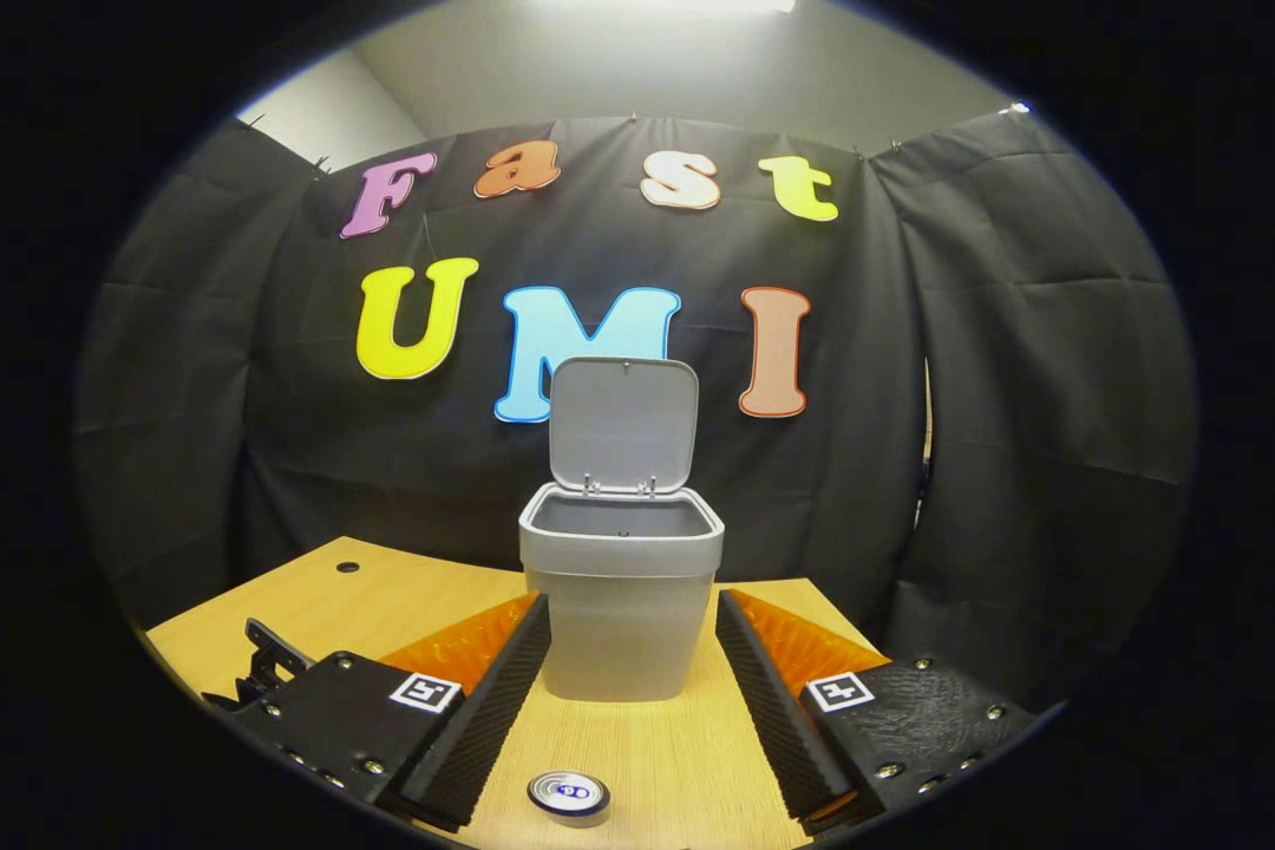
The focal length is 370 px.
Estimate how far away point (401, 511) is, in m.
0.72
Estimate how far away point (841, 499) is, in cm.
75.1
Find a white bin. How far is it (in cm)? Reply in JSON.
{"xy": [590, 509], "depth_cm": 50.2}
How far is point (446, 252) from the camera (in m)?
0.67
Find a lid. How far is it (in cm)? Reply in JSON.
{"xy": [622, 426], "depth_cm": 48.6}
